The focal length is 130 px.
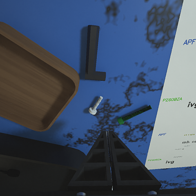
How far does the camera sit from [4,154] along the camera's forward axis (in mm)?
153

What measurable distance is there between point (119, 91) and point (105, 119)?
45mm

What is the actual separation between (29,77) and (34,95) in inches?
0.84

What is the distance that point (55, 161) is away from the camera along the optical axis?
0.556 ft

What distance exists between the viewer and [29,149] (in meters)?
0.169

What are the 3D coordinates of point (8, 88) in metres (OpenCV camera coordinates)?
(-0.095, -0.010, 0.135)

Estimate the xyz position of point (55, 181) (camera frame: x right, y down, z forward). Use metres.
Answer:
(-0.082, 0.160, 0.244)

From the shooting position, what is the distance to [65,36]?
11.3 cm

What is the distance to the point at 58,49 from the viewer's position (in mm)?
119

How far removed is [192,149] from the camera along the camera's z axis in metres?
0.211

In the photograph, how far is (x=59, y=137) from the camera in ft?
0.601

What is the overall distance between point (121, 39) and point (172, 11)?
46 mm

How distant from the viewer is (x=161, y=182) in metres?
0.270

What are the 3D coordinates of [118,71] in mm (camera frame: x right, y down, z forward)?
(22, -27, 133)

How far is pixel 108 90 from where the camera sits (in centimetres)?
14.5
